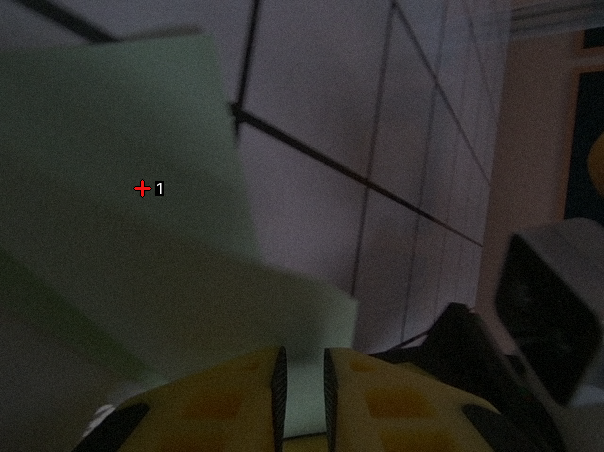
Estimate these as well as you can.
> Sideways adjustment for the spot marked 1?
left: 3.8 centimetres
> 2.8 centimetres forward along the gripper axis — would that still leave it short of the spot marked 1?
no
